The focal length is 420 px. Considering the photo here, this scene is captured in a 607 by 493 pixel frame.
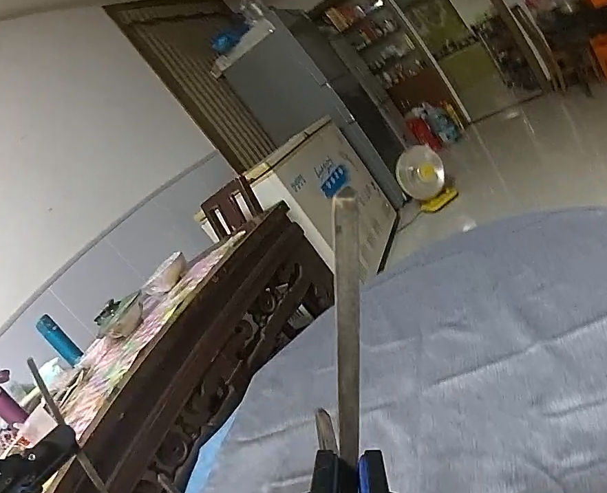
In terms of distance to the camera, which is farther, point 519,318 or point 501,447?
point 519,318

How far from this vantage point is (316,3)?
4531mm

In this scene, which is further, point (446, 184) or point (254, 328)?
point (446, 184)

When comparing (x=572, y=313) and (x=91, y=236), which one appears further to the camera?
(x=91, y=236)

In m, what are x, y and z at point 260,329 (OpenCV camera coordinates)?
(-0.106, 0.202, 1.017)

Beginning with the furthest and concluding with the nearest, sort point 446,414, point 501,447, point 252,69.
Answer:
point 252,69, point 446,414, point 501,447

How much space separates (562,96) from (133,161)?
14.084ft

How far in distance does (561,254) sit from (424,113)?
14.234ft

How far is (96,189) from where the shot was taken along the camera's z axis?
2.020 m

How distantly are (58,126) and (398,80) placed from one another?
3.946 meters

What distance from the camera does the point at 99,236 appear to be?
1.921m

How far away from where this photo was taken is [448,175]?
3.597 m

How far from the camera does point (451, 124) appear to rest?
4.471m

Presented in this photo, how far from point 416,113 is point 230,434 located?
450.4 cm

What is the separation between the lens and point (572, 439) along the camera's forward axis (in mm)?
313

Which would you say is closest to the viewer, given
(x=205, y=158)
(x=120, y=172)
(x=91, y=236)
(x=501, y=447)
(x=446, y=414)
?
(x=501, y=447)

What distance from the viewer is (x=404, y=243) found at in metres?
2.893

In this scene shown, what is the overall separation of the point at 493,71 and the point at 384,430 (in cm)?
560.8

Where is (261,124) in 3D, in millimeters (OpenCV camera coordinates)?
(-359, -1041, 3443)

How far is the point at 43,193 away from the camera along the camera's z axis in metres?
1.762

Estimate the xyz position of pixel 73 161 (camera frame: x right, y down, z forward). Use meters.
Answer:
(-1.202, -0.511, 1.975)

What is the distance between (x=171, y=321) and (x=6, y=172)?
59.48 inches

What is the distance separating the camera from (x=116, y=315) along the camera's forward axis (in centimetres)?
105.5
